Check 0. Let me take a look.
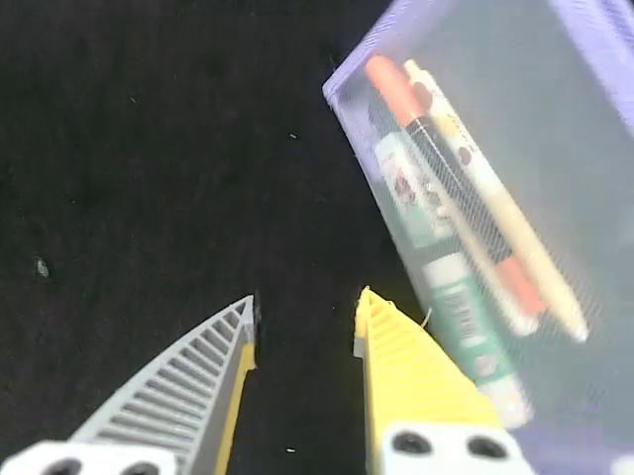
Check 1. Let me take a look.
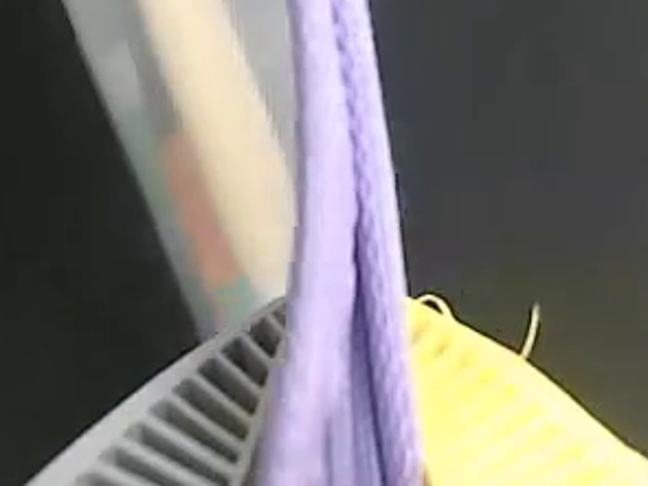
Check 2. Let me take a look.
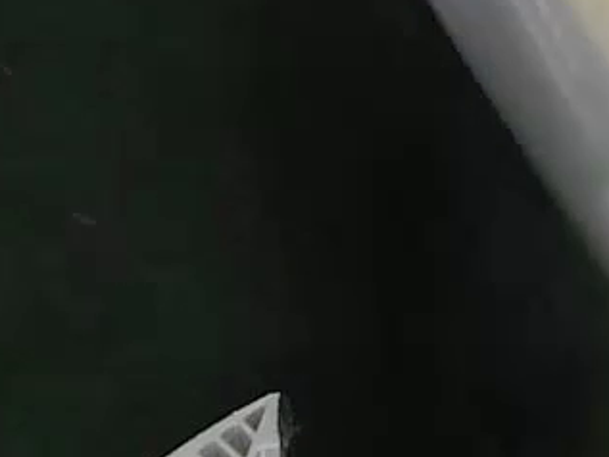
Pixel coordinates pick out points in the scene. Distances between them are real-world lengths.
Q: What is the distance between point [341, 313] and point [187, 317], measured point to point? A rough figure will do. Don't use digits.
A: three centimetres
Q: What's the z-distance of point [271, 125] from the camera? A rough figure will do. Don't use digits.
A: eighteen centimetres
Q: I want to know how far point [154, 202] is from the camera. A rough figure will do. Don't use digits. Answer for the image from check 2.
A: seventeen centimetres
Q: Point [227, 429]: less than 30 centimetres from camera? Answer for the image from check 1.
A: yes
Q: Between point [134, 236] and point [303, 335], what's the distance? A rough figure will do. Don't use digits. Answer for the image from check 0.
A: twelve centimetres
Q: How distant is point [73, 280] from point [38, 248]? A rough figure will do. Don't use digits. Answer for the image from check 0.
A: three centimetres
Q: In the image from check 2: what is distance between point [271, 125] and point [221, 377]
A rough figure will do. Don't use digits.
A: five centimetres
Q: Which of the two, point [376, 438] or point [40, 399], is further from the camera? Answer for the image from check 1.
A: point [40, 399]
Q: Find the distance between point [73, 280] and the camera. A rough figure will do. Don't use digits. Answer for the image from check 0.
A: twenty-seven centimetres
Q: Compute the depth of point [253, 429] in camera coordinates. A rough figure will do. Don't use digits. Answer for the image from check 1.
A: twelve centimetres
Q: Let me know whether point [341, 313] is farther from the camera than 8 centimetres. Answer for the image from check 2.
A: yes
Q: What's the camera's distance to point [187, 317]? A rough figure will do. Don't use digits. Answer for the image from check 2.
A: seventeen centimetres
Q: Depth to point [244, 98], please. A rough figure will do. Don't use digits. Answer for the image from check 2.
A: eighteen centimetres
